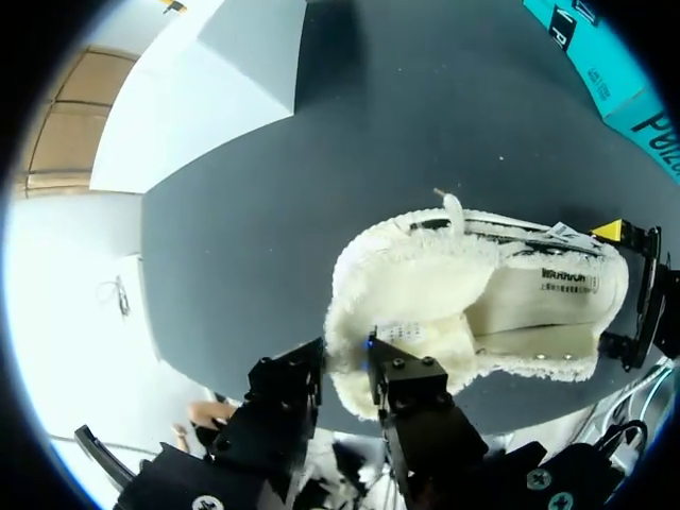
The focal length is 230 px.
Relative to the camera, the folded-back fleece tongue at pixel (x=404, y=309) sits at a depth of 12.5 centimetres.
From where the picture was taken, pixel (x=529, y=326) is about 14.2 centimetres away.
The distance from the camera to pixel (x=507, y=333) is 14.5 centimetres.
The 3D distance between the folded-back fleece tongue at pixel (x=404, y=309) and pixel (x=304, y=250) comes to 11.2 centimetres.
Pixel (x=319, y=284) appears at a camera distance of 20.2 centimetres.
